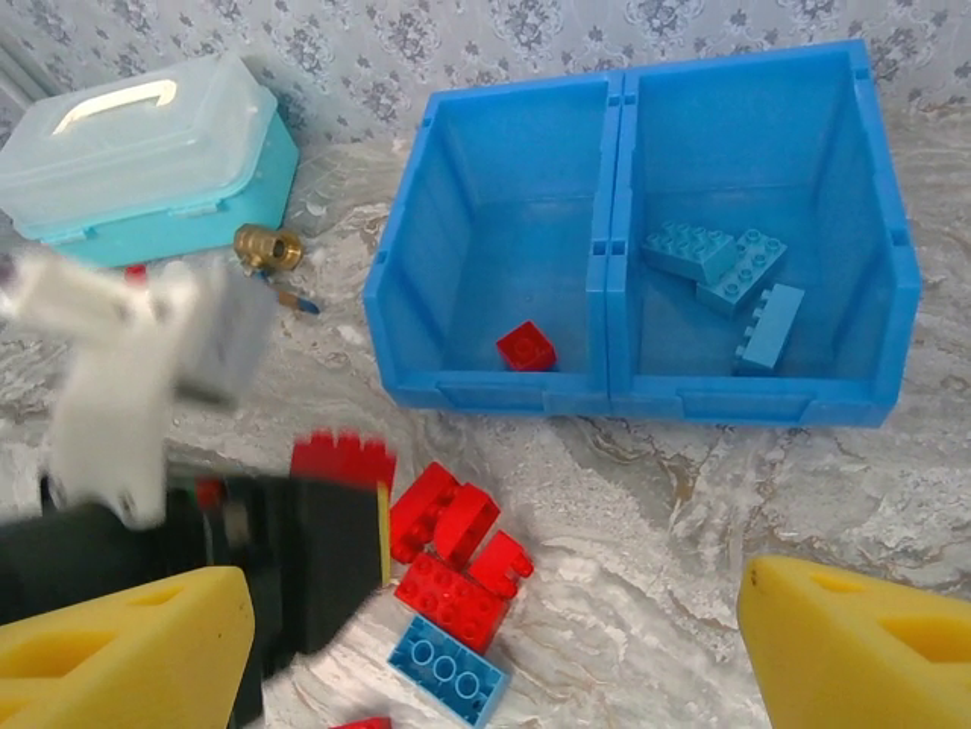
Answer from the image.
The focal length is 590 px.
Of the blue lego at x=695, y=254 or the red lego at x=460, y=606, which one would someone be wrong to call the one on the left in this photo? the blue lego
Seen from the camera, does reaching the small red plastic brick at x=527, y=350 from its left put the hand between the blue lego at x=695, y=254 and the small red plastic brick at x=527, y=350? no
